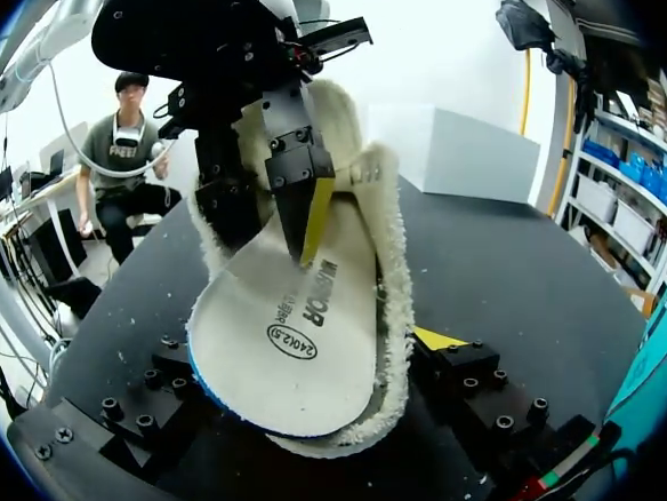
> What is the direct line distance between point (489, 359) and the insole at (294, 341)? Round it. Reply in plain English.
The real-world distance between point (489, 359) and the insole at (294, 341) is approximately 0.07 metres.
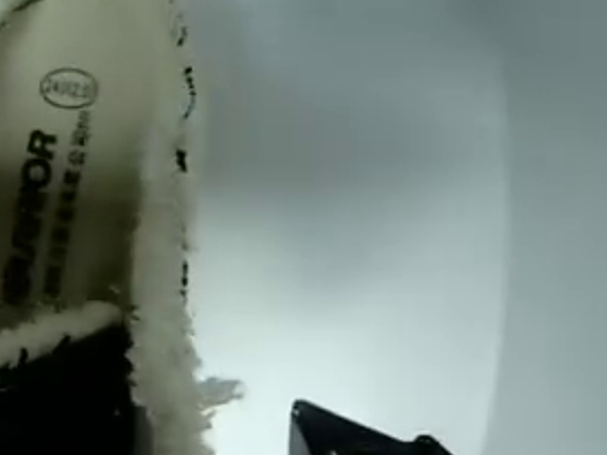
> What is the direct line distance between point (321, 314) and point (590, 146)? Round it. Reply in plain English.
The real-world distance between point (321, 314) and point (590, 146) is approximately 0.11 metres.
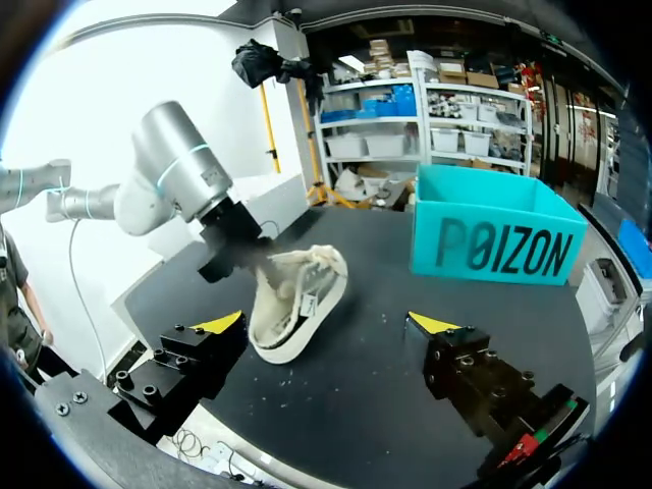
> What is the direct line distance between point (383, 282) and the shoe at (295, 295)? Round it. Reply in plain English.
The real-world distance between point (383, 282) and the shoe at (295, 295) is approximately 0.18 metres.
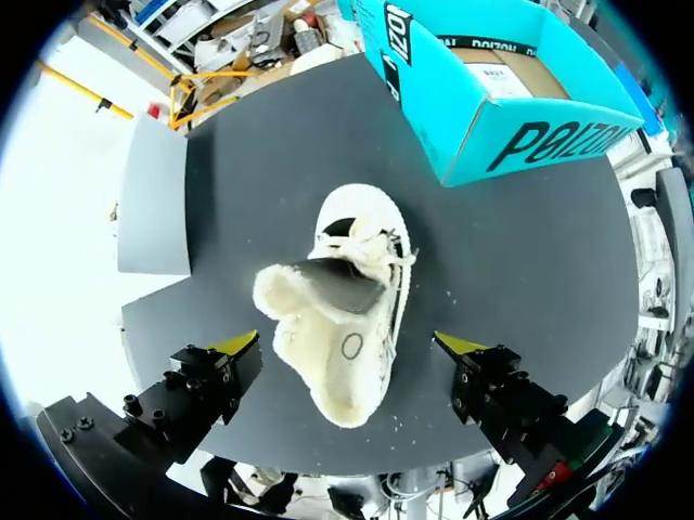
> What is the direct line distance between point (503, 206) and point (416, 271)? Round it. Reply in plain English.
The real-world distance between point (503, 206) and point (416, 271) is approximately 0.14 metres.
